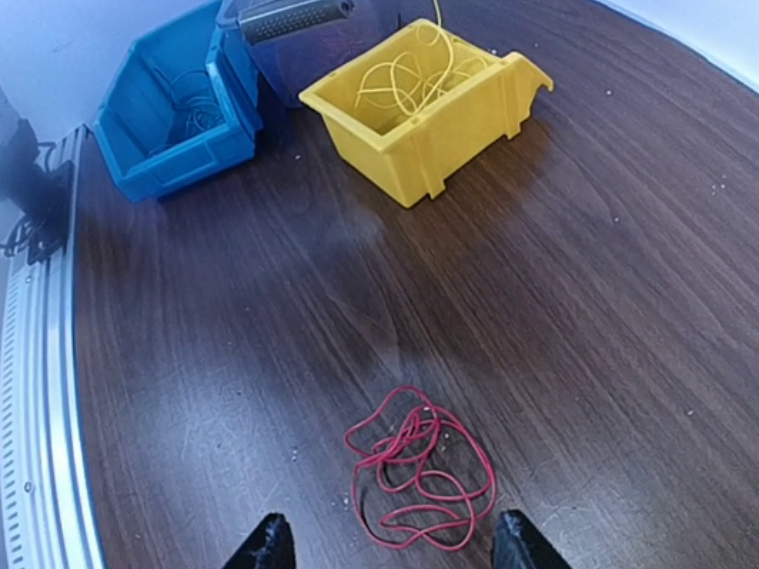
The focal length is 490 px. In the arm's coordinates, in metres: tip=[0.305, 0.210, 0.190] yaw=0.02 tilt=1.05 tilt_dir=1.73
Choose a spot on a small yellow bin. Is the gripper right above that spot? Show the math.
Small yellow bin: pixel (403, 153)
Going straight down, the gripper lands at: (472, 561)
Offset right in the picture ~ -0.017 m
Offset up in the picture ~ 0.253 m
Picture right, in the arm's axes = (cos(yaw), sin(yaw)) = (cos(0.02), sin(0.02)) = (1.000, 0.020)
Picture up, in the arm's axes = (-sin(yaw), cos(yaw)) = (-0.020, 1.000)
Move = offset right * picture right + offset up * picture up = -0.017 * (1.000, 0.020) + 0.253 * (-0.020, 1.000) = (-0.022, 0.253) m
Goal = tip + move = (0.305, 0.210) + (-0.022, 0.253) = (0.283, 0.463) m
Length of the move = sqrt((-0.022)**2 + 0.253**2) = 0.254 m
Lined up (within 0.02 m)? 0.254 >= 0.02, so no
